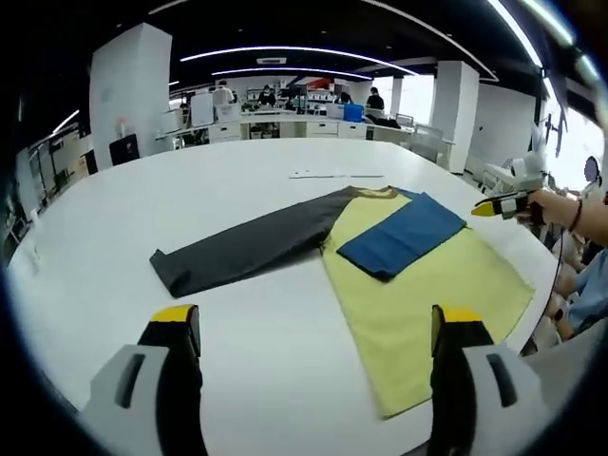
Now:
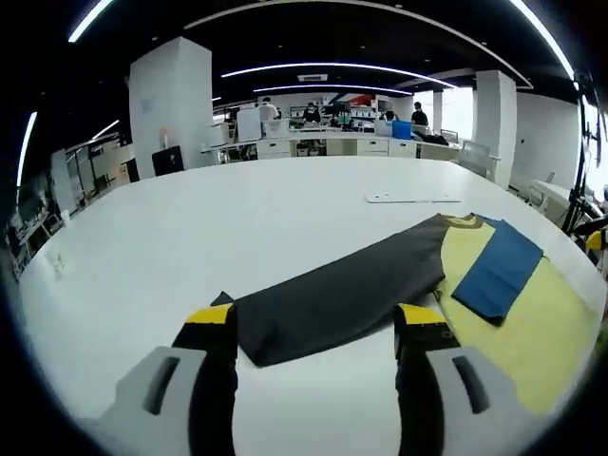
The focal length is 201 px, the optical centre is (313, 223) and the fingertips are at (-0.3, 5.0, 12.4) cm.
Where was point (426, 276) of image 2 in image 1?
[311, 234]
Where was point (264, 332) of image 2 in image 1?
[179, 274]
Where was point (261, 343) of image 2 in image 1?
[175, 280]
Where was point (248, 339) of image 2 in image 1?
[167, 278]
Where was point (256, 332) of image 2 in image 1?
[174, 274]
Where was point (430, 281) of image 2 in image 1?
[314, 238]
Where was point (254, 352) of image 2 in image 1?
[170, 286]
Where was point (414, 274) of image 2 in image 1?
[301, 232]
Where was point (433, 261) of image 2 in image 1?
[325, 223]
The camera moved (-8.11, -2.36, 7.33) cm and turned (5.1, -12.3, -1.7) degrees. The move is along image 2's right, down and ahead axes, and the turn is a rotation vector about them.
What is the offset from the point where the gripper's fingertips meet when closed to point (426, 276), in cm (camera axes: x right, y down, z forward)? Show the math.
Same point in image 1: (311, 234)
Lens distortion: too large to triangulate
Depth by eye ≈ 21.4 cm
Right of the camera ≈ 14.0 cm
Down from the camera ≈ 6.7 cm
From the fingertips = (right, down, depth) - fingertips = (14.0, 6.7, 21.4) - (-0.3, 5.0, 12.4) = (14.3, 1.7, 9.0) cm
Between the fingers? no
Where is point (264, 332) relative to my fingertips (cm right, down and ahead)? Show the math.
Same point in image 1: (179, 274)
Lens distortion: too large to triangulate
Depth by eye ≈ 17.5 cm
Right of the camera ≈ -4.8 cm
Down from the camera ≈ 11.0 cm
From the fingertips = (right, down, depth) - fingertips = (-4.8, 11.0, 17.5) - (-0.3, 5.0, 12.4) = (-4.5, 6.0, 5.1) cm
Between the fingers? no
